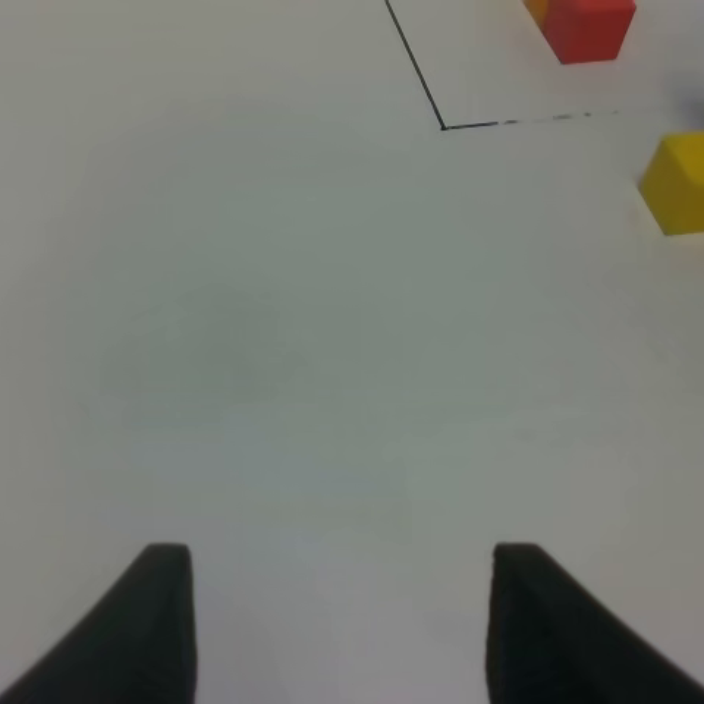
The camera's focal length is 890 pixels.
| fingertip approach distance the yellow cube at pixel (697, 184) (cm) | 37 |
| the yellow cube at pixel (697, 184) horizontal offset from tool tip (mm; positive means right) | 195 |
